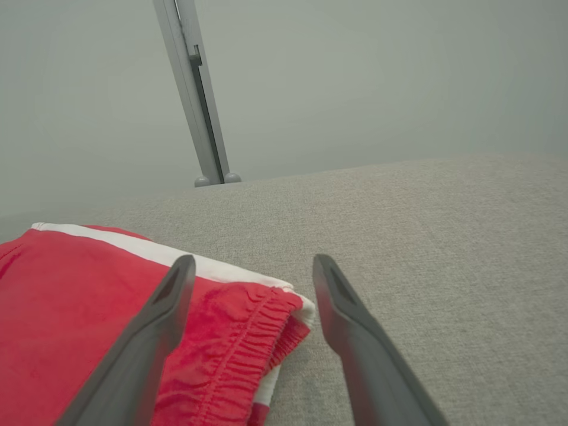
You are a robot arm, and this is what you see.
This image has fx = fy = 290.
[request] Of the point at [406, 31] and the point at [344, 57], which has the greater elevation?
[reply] The point at [406, 31]
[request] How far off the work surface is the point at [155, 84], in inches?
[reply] 2.9 inches
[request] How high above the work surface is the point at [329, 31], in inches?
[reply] 4.9 inches
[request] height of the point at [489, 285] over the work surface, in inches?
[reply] 0.0 inches
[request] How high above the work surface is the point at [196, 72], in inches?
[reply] 3.3 inches
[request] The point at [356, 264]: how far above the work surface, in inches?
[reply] 0.0 inches
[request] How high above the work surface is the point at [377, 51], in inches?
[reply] 3.2 inches
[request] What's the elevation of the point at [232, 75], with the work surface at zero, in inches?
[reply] 2.8 inches
